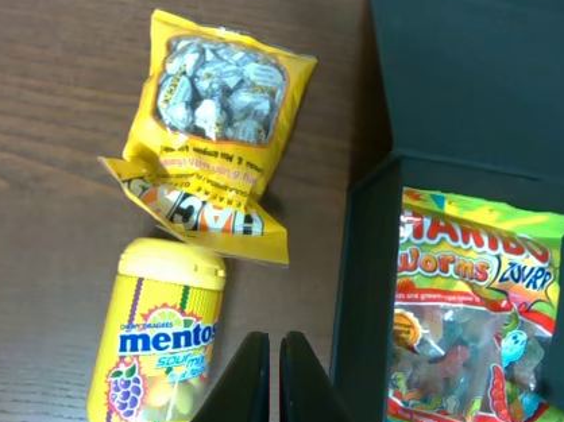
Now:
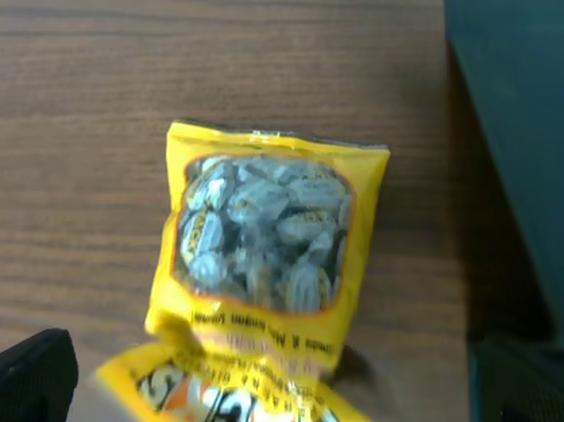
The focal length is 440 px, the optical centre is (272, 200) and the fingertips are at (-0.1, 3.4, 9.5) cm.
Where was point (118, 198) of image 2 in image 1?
[101, 64]
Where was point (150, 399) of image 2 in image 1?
[131, 193]
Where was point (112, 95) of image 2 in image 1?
out of view
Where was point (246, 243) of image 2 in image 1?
[208, 101]
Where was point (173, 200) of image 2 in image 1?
[152, 66]
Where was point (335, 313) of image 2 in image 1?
[267, 150]
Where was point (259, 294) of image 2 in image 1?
[215, 134]
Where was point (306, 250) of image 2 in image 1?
[251, 111]
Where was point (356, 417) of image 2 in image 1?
[273, 220]
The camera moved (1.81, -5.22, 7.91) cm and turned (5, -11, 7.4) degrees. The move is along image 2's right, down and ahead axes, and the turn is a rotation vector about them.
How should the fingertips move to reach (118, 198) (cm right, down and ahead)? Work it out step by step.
In image 1: (101, 64)
Lens distortion: small
Without the rotation = (101, 64) rotated by (-5, 11, -7.4) degrees = (183, 127)
Disparity in y = 127 - 198 = -71 px
Pixels from centre = 127 - 200 = -73 px
Depth = (focal length * move down - pixels from centre * move ahead) / disparity = (440 * (-5.22) - (-73) * 7.91) / (-71) = (-2296.8 - (-577.43)) / (-71) = -1719.37 / (-71) = 24.2 cm
Right of the camera = (x - centre x) * depth / focal length = (118 - 272) * 24.2 / 440 = -8.5 cm
Down from the camera = (y - centre y) * depth / focal length = (198 - 200) * 24.2 / 440 = -0.1 cm
From the fingertips = (right, down, depth) - fingertips = (-8.5, -0.1, 24.2) - (-0.1, 3.4, 9.5) = (-8.4, -3.5, 14.7) cm
If I closed now, would that point be between the fingertips? no
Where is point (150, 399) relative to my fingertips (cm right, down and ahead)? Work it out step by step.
In image 1: (131, 193)
Lens distortion: small
Without the rotation = (131, 193) rotated by (-5, 11, -7.4) degrees = (222, 243)
Disparity in y = 243 - 399 = -156 px
Pixels from centre = 243 - 200 = 43 px
Depth = (focal length * move down - pixels from centre * move ahead) / disparity = (440 * (-5.22) - 43 * 7.91) / (-156) = (-2296.8 - 340.13) / (-156) = -2636.93 / (-156) = 16.9 cm
Right of the camera = (x - centre x) * depth / focal length = (150 - 272) * 16.9 / 440 = -4.7 cm
Down from the camera = (y - centre y) * depth / focal length = (399 - 200) * 16.9 / 440 = 7.6 cm
From the fingertips = (right, down, depth) - fingertips = (-4.7, 7.6, 16.9) - (-0.1, 3.4, 9.5) = (-4.6, 4.2, 7.4) cm
If I closed now, would that point be between the fingertips? no
